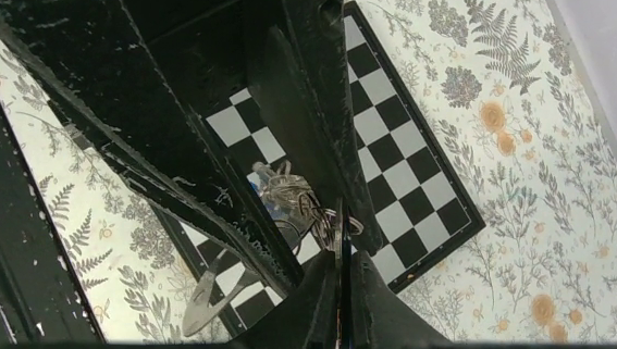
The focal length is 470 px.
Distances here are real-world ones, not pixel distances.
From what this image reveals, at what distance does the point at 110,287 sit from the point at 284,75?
1.295ft

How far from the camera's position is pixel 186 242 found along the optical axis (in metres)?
0.462

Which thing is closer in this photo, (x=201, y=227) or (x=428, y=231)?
(x=201, y=227)

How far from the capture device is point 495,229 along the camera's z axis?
582 mm

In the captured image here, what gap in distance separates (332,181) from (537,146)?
573mm

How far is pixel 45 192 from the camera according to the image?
0.457 metres

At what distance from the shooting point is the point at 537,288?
583 millimetres

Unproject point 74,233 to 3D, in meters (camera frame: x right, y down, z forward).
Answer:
(-0.219, 0.056, 0.457)

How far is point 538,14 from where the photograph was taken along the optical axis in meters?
0.673

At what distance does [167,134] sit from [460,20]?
605mm

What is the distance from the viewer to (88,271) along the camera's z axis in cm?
45.3

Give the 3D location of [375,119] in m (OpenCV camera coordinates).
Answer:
(0.078, -0.064, 0.542)

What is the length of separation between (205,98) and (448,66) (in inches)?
20.08

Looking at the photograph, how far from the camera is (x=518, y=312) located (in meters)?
0.568

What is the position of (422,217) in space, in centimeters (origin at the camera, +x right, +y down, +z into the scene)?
(13.2, 5.0, 53.4)

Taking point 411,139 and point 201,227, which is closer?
point 201,227

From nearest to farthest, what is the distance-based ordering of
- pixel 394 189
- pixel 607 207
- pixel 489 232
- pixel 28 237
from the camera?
pixel 28 237 → pixel 394 189 → pixel 489 232 → pixel 607 207

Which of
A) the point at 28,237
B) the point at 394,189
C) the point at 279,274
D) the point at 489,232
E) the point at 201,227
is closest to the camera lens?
the point at 279,274

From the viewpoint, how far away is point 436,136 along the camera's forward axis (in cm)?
58.5

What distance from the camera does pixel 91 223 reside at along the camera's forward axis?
0.462m

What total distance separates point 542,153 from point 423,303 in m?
0.276

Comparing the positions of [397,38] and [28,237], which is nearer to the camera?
[28,237]

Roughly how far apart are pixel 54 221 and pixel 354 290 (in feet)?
1.408
